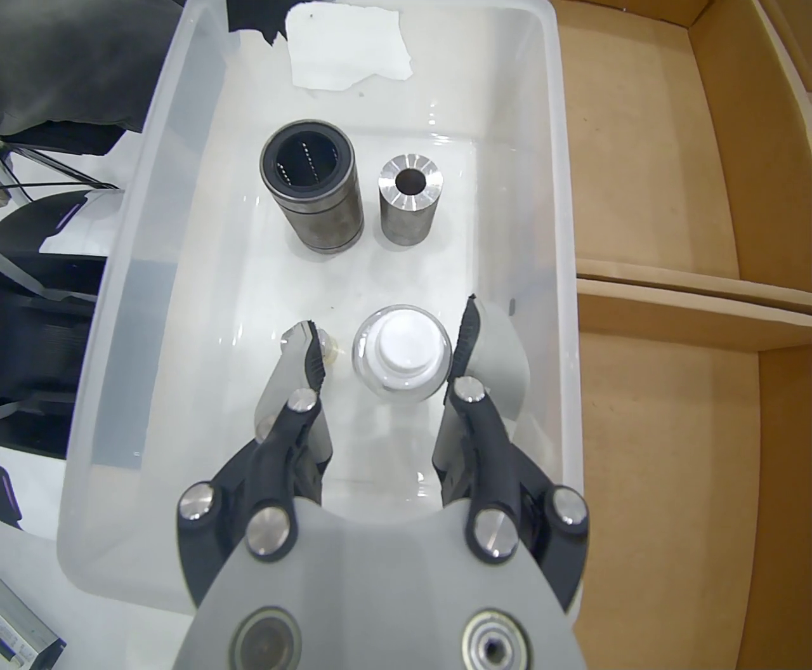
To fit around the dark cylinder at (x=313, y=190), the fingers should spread 47 mm.
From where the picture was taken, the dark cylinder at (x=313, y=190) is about 158 mm away.
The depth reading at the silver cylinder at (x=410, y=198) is 177 mm.
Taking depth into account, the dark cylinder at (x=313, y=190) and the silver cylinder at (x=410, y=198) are 55 mm apart.
